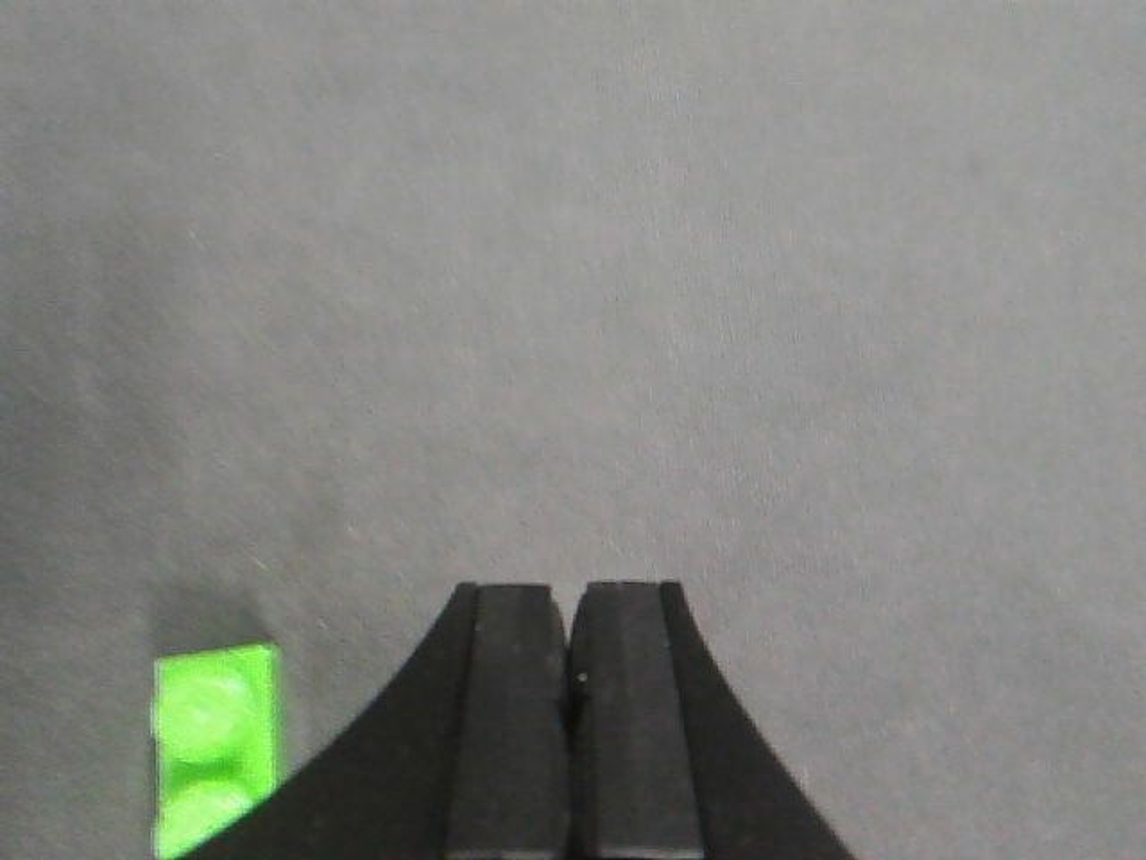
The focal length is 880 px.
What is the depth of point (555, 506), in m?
0.320
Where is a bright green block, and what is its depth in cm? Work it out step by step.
Location: (217, 726)
Edges: (156, 752), (278, 750)
Size in the image = sqrt((278 - 156)**2 + (752 - 750)**2) = 122 px
Physical size ~ 3.3 cm
Distance = focal length * physical size / size in the image = 880 * 3.3 / 122 = 23.8 cm
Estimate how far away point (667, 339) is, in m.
0.347
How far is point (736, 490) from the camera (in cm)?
33.6
